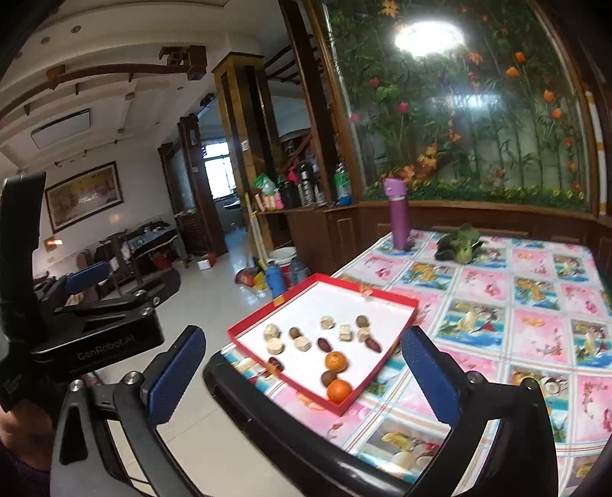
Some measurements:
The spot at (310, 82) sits 1.43 meters from the camera.
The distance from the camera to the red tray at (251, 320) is 0.43 meters.
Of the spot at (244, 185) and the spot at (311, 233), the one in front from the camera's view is the spot at (311, 233).
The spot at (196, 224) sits 3.65 meters from the camera.
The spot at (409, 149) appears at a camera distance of 1.25 meters.
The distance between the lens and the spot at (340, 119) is 1.41 meters.
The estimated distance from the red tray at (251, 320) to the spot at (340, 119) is 1.50 meters.
